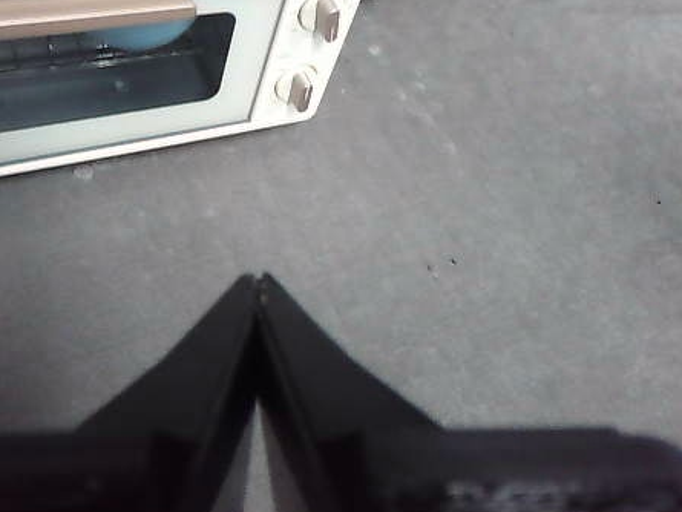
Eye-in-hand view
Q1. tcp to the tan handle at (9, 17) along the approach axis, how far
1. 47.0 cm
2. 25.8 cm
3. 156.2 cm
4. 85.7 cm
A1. 2

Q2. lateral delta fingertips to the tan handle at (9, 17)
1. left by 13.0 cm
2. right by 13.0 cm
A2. 1

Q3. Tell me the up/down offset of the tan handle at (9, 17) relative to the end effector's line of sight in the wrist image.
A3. Up by 1.1 cm.

